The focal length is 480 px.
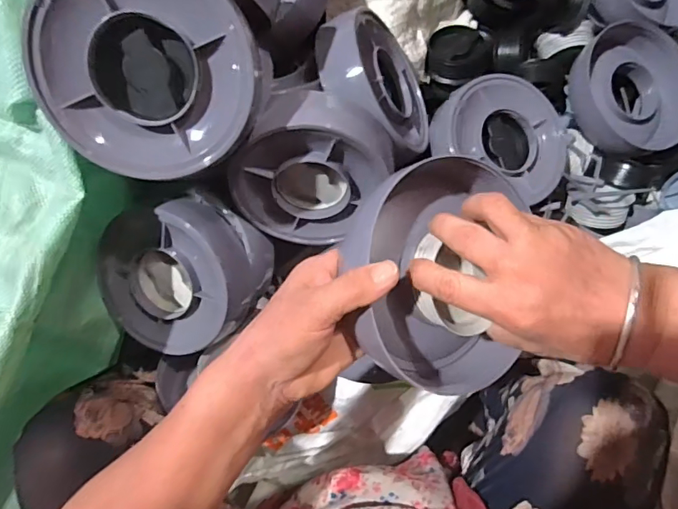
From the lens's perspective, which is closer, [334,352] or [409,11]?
[334,352]

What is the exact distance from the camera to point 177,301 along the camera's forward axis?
0.512 meters

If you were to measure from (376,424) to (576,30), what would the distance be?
0.546 metres

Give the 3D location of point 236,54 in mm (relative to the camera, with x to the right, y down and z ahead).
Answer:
(-71, -141, 355)

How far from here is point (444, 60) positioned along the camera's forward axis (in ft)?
1.937

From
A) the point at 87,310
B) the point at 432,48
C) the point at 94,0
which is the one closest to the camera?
the point at 94,0

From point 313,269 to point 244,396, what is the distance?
0.298 feet

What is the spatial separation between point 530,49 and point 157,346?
59.5cm

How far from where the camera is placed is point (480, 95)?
0.528 metres

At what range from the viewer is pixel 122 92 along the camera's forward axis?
37.0 cm

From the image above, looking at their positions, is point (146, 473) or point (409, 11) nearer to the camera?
point (146, 473)

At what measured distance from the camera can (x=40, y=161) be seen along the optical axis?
0.415 m

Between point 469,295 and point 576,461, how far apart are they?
0.168 metres

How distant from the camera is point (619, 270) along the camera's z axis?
0.253 m

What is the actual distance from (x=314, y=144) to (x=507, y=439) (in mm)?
302

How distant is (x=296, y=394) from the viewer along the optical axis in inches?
12.21

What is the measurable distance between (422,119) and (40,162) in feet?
1.228

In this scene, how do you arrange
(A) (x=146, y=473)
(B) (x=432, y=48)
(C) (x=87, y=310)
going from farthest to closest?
(B) (x=432, y=48), (C) (x=87, y=310), (A) (x=146, y=473)

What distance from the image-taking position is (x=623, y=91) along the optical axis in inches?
24.33

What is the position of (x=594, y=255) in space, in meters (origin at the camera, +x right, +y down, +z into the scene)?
(0.143, 0.001, 0.260)

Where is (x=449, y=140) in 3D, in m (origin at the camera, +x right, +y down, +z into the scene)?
(0.119, -0.120, 0.514)

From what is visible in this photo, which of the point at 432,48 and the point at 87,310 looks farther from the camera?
the point at 432,48

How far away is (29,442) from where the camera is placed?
1.341 ft
